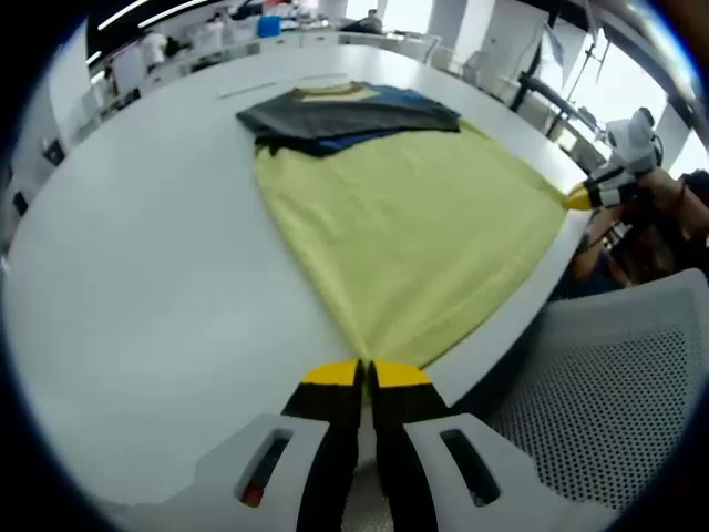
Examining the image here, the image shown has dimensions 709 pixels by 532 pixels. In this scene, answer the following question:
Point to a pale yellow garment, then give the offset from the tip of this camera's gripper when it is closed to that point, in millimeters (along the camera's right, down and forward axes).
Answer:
(410,233), offset (38, -72, 52)

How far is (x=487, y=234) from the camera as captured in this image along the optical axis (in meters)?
0.189

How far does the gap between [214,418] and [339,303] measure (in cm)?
10.9

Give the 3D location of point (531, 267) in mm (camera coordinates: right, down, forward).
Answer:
(157, 6, 180)

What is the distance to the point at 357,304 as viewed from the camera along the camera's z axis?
0.142m

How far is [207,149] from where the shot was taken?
21.6 centimetres

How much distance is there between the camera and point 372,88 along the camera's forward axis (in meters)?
0.355

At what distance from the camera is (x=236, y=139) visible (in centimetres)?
22.9

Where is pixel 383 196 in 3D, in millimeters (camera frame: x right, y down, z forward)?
(17, -55, 195)

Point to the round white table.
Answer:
(144, 288)

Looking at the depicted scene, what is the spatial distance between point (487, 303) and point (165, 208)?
0.968ft

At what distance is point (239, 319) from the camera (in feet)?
0.418

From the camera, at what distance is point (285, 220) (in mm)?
169

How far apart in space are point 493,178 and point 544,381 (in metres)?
0.228

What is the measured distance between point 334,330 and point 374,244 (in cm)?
6.8

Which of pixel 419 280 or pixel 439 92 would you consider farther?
pixel 439 92

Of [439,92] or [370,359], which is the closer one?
[370,359]

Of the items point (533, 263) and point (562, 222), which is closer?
point (533, 263)

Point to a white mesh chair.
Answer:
(598, 399)

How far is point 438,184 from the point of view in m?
0.214
